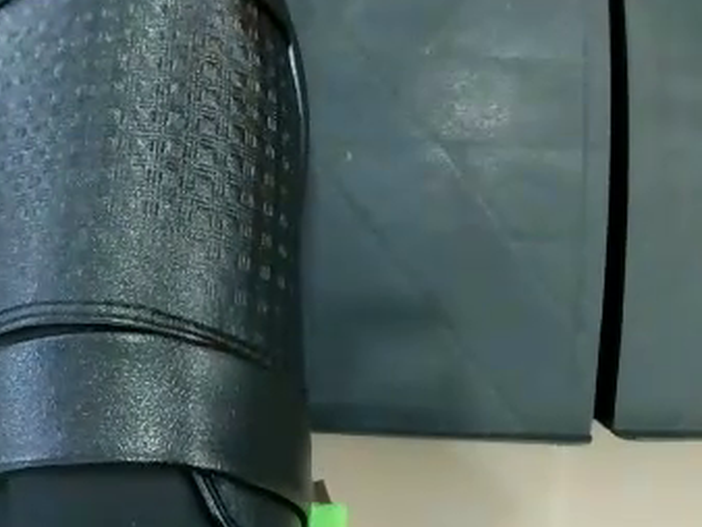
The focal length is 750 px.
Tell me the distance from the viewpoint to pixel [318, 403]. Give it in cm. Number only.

28.5

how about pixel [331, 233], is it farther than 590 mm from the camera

no

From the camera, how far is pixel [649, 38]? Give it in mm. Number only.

272

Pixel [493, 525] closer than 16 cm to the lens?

no

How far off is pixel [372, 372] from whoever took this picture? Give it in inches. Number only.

11.1

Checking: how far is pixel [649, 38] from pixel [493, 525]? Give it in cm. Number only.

22.2

